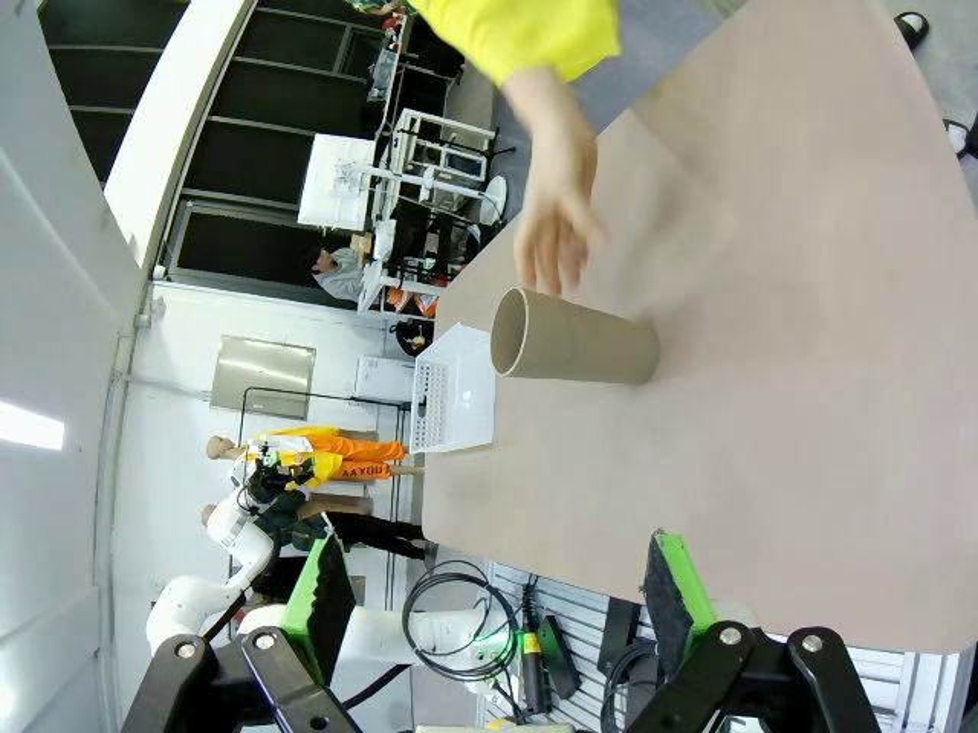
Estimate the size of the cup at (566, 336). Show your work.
Actual size: about 16.8 cm
Edges: (493, 331), (657, 344)
Apparent size = sqrt((657 - 493)^2 + (344 - 331)^2) = 165 px
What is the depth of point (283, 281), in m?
4.434
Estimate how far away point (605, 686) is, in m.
0.726
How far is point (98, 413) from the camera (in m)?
3.297
